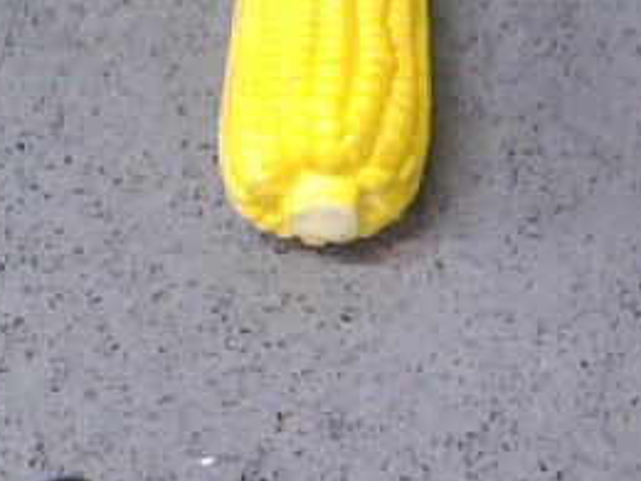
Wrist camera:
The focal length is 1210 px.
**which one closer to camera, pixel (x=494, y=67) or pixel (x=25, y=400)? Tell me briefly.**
Pixel (x=25, y=400), by the look of it.

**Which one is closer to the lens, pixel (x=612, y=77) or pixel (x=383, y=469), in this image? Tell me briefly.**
Pixel (x=383, y=469) is closest.

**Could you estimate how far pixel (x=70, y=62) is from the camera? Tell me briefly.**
It's roughly 34cm from the lens.

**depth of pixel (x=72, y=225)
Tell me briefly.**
Roughly 31cm from the viewpoint.

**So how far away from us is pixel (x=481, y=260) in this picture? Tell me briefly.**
It's 30cm away.

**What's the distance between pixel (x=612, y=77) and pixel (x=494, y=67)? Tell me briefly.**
Somewhere around 3cm.

